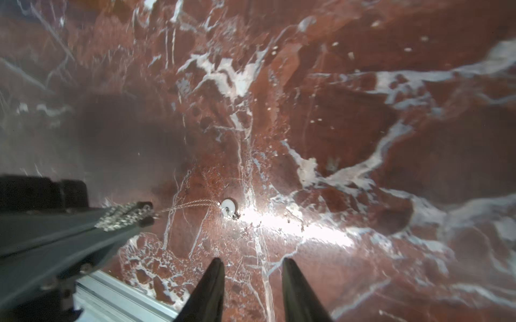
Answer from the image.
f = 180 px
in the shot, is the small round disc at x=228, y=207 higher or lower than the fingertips higher
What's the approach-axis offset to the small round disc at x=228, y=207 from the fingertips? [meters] 0.082
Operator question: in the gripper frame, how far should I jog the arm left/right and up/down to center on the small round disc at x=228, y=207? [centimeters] 2.5 to the left, then 3.1 down
